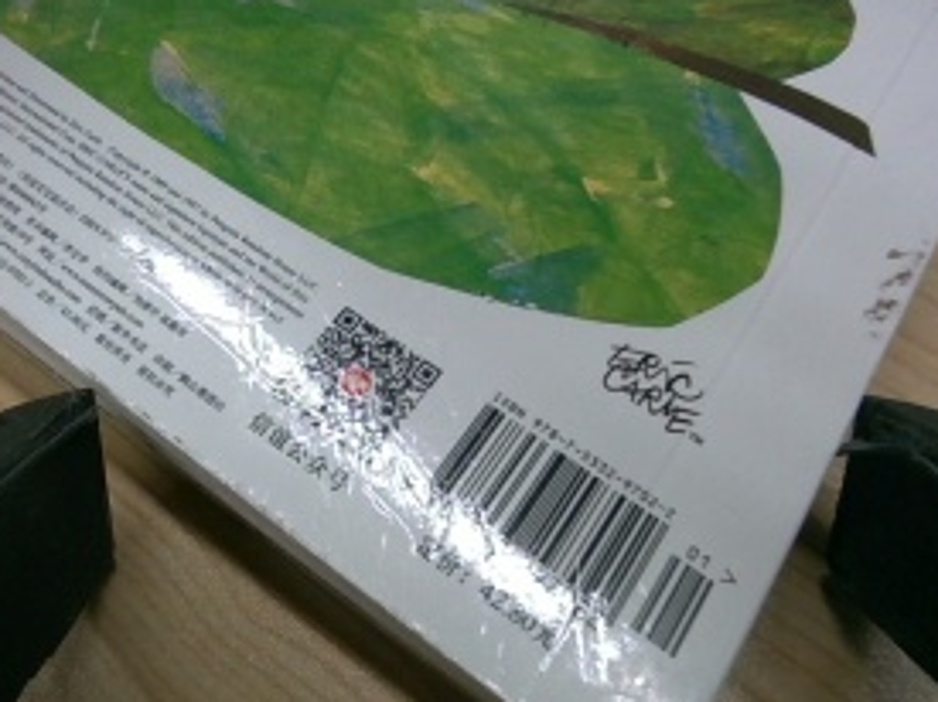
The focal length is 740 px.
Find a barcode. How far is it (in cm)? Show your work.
Location: (584, 529)
Opposite edges: (458, 444), (642, 575)
Span in the image = sqrt((642 - 458)**2 + (575 - 444)**2) = 226 px
Physical span ~ 2.5 cm
Depth = focal length * physical span / span in the image = 740 * 2.5 / 226 = 8.2 cm
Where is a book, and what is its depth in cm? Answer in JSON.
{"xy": [465, 233], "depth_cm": 10.0}
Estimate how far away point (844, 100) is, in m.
0.11
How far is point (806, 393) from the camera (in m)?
0.09
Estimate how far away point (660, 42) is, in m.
0.12
